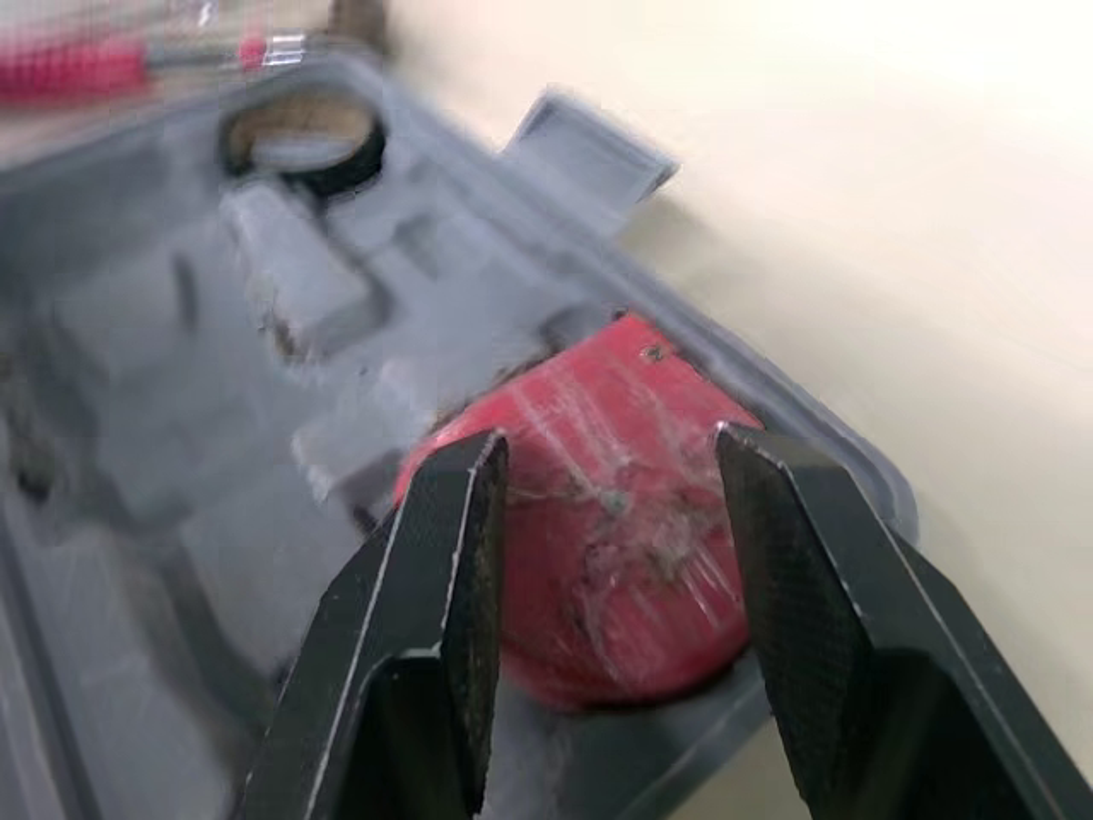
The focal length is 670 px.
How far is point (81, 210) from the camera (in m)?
0.171
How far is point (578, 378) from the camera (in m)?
0.116
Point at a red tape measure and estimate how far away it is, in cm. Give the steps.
Position in the image: (596, 564)
Endpoints: (521, 374), (714, 674)
Apparent size = √((714 − 521)² + (674 − 374)²) = 357 px
Real size ≈ 5.5 cm
Distance = focal length × real size / apparent size = 670 × 5.5 / 357 = 10.3 cm
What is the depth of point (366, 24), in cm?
24.8
